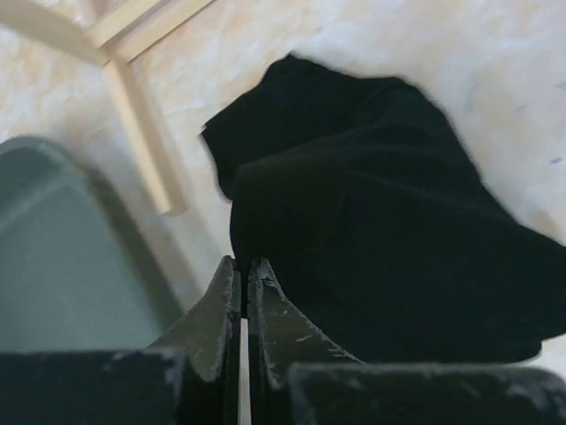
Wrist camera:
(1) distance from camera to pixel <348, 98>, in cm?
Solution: 30.3 cm
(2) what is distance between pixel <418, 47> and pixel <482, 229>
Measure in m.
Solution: 0.125 m
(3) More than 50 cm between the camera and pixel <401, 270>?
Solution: no
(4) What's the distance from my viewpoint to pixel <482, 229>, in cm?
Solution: 24.3 cm
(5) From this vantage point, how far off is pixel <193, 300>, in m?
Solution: 0.347 m
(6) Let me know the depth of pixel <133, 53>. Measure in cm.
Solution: 35.6 cm
